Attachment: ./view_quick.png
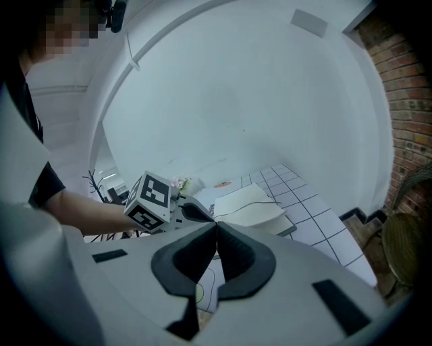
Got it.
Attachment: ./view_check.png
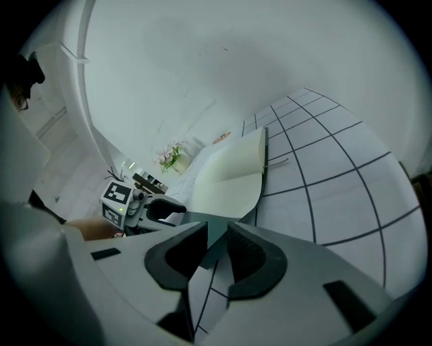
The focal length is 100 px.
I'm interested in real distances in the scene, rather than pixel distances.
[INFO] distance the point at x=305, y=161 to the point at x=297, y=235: 0.102 meters
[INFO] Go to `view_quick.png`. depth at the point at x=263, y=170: 0.580 meters
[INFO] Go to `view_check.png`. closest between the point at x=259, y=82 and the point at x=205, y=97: the point at x=259, y=82
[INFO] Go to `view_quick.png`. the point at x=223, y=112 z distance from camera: 0.552 meters
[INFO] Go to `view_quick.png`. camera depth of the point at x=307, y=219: 0.188 meters
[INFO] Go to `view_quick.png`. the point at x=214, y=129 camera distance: 0.599 meters
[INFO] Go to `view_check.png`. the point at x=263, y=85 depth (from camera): 0.274 meters
